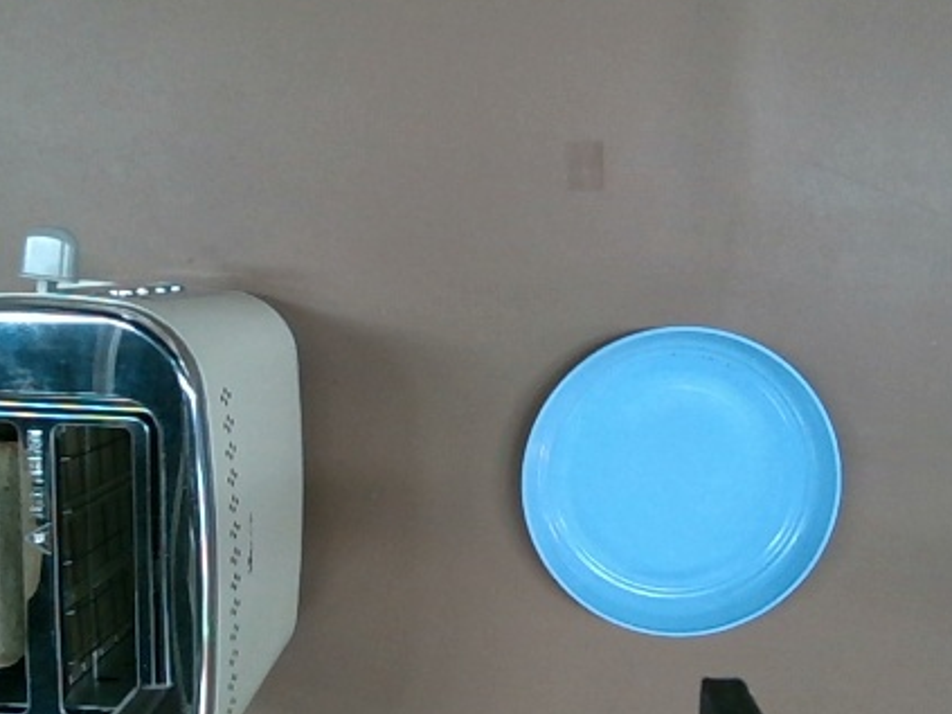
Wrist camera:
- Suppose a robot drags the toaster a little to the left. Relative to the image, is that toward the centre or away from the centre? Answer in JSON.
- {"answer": "away from the centre"}
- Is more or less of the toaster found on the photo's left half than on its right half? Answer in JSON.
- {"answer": "more"}
